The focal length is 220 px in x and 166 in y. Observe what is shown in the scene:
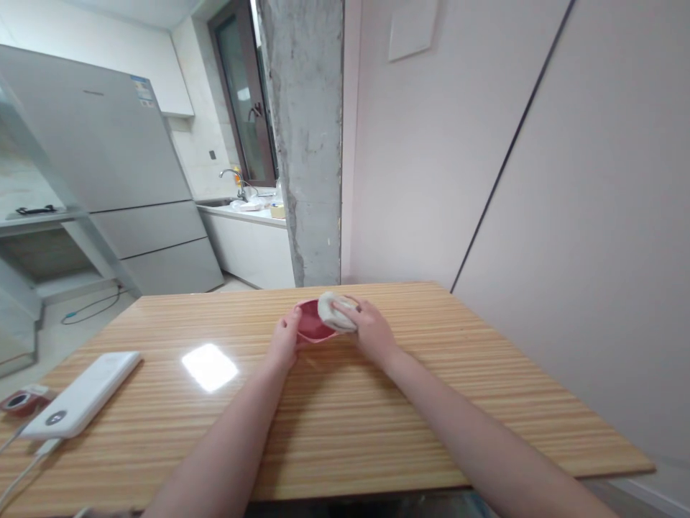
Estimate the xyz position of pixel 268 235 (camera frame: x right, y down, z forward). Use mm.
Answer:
(-472, -194, 1315)

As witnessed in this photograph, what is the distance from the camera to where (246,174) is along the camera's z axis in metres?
1.89

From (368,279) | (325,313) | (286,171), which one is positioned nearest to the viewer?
(325,313)

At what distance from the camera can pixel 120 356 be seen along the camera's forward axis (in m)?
0.36

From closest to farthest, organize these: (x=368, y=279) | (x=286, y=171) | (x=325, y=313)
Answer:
(x=325, y=313) → (x=286, y=171) → (x=368, y=279)

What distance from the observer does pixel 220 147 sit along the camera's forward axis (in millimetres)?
1792

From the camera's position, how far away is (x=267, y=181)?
76.77 inches

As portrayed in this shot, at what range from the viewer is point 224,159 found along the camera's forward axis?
6.095ft

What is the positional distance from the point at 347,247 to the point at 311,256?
16.7 centimetres

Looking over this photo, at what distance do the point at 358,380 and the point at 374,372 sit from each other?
3.2 centimetres

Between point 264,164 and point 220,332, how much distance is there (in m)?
2.00

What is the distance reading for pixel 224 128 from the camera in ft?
5.49

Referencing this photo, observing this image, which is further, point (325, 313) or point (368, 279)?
point (368, 279)

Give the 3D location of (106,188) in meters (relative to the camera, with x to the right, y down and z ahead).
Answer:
(-1.225, -0.475, 0.965)

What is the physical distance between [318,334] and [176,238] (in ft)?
4.65

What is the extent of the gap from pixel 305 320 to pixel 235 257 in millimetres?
1400

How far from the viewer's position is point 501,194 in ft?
1.76

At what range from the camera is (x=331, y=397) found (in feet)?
1.13

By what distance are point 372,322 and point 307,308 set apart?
0.16 m

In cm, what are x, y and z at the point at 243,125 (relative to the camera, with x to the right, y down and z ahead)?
(-89.1, -153.7, 180.3)

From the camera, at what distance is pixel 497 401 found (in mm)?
368
